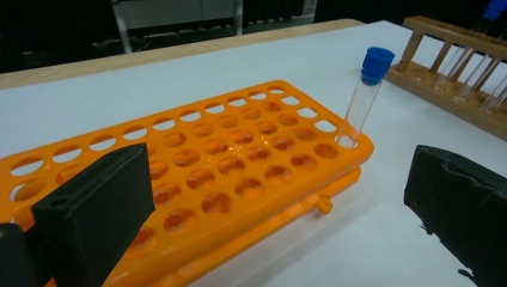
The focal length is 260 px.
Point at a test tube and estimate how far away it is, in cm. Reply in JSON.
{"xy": [379, 56], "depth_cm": 15.5}
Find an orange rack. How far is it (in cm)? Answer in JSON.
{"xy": [250, 164], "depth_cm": 17.7}
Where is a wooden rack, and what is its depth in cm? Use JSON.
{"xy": [409, 74], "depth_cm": 37.3}
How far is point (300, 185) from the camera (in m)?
0.17
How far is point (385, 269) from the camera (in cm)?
17.6
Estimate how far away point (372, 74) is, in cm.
15.8
